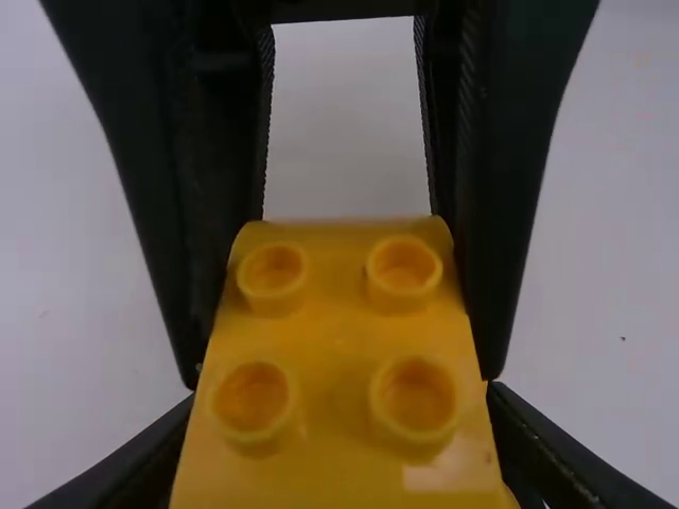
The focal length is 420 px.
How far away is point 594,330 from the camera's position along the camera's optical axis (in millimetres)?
115

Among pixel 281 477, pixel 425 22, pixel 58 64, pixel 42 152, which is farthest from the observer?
pixel 58 64

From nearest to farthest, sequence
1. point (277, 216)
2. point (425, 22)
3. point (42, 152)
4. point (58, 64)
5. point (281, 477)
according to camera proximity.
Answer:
1. point (281, 477)
2. point (425, 22)
3. point (277, 216)
4. point (42, 152)
5. point (58, 64)

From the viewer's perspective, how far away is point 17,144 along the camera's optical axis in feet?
0.554

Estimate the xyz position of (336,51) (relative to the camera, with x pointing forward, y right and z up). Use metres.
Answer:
(0.214, -0.006, 0.108)

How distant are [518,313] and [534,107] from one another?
84 millimetres

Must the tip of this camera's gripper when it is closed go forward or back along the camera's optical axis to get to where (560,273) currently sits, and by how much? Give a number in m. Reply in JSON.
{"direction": "forward", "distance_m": 0.032}

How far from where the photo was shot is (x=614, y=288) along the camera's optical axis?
123 millimetres

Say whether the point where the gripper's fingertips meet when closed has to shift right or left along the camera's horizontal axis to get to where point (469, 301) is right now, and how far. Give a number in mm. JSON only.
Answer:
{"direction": "right", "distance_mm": 18}

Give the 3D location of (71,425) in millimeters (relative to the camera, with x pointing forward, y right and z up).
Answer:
(100, -68, -41)

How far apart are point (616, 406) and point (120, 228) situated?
156 millimetres

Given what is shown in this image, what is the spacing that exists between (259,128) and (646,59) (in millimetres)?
220

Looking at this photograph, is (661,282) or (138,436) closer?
(138,436)

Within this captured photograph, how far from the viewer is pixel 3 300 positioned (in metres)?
0.122

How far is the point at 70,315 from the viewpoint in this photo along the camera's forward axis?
0.119 m

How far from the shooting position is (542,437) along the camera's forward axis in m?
0.067

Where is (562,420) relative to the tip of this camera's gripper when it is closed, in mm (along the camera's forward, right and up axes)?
(5, 52, -5)

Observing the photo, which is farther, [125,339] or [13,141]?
[13,141]

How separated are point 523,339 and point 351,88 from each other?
137mm

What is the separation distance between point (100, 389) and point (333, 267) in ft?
0.266

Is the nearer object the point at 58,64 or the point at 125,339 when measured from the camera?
the point at 125,339

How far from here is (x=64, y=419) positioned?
10.1cm

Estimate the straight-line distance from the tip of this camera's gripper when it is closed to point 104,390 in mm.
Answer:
64

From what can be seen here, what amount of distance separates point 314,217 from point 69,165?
102 mm

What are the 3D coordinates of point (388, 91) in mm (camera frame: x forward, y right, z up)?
(191, 19, 77)

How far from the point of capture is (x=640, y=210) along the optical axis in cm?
14.3

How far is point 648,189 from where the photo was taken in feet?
0.490
